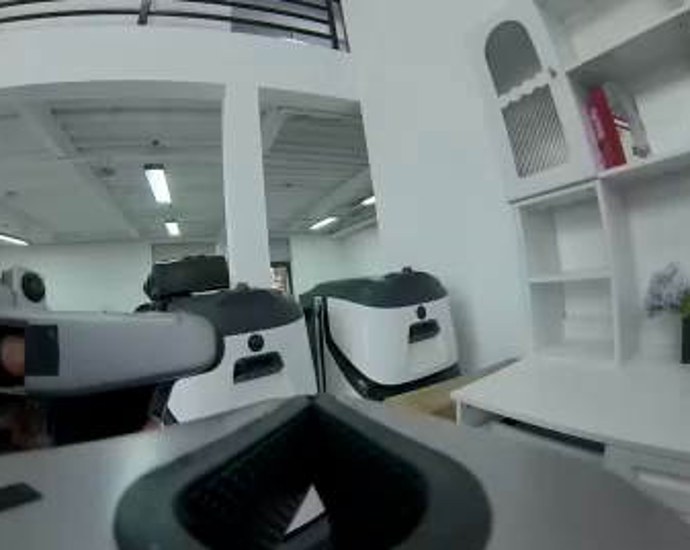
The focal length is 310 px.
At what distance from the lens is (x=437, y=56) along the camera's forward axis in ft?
4.374

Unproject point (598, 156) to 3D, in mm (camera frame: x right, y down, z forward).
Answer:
(713, -305, 692)

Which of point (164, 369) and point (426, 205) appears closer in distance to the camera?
point (164, 369)

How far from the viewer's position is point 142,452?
64 millimetres

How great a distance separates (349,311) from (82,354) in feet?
3.665

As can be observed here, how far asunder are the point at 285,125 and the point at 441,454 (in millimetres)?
2904

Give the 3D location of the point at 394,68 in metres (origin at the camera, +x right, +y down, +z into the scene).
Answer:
(0.325, -1.264, 1.646)

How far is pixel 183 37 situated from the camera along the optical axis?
1463 millimetres

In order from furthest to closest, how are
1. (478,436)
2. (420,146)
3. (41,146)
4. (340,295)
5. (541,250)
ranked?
(41,146), (420,146), (340,295), (541,250), (478,436)

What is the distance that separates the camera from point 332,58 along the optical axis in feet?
6.396

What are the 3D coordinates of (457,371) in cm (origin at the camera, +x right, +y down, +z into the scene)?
(48.2, 41.7, 128.8)

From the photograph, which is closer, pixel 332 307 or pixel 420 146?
pixel 332 307

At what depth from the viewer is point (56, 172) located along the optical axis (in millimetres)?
2349

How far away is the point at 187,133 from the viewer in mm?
2451

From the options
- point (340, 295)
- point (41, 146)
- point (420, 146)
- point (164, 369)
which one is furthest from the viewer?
point (41, 146)

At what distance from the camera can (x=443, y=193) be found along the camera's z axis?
1.485 m

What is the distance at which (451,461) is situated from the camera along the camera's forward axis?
70 mm

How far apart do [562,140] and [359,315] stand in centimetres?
88.5

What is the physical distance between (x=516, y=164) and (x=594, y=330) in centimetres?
62.1

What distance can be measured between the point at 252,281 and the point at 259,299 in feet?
2.409

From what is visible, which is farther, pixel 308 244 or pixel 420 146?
pixel 308 244

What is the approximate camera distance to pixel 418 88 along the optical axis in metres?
1.503

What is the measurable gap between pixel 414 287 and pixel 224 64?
5.788 ft
